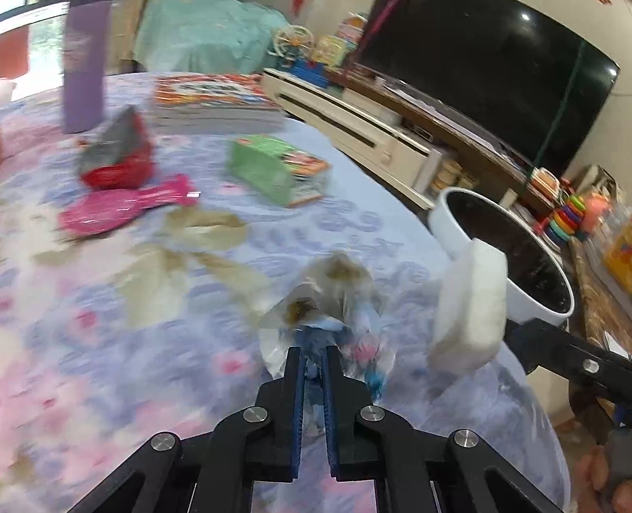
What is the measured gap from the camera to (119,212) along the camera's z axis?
175 mm

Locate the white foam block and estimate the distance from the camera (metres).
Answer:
(468, 306), 0.151 metres

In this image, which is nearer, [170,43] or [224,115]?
[224,115]

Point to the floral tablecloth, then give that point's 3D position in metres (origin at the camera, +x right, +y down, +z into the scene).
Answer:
[64,336], at (-0.134, 0.040, 0.117)

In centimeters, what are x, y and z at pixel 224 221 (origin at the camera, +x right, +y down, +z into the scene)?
(-6.6, -2.6, 21.2)

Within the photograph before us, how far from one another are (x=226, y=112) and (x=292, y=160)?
0.145 metres

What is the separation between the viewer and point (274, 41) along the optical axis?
1.429 metres

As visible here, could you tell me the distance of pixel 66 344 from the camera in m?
0.115

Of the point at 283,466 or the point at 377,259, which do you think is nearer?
the point at 283,466

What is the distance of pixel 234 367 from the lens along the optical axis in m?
0.141

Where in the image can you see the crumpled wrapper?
(333,315)

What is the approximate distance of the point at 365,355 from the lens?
135 mm

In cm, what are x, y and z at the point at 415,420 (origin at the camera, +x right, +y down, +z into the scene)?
(5.6, 9.1, 14.7)

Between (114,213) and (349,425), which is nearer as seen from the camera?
(349,425)

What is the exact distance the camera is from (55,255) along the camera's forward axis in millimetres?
145

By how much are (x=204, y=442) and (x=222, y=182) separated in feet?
0.735

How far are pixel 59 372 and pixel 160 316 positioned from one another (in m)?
0.067

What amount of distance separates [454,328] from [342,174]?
21.1 cm

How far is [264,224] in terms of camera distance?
222mm

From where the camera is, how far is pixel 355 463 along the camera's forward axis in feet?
0.200
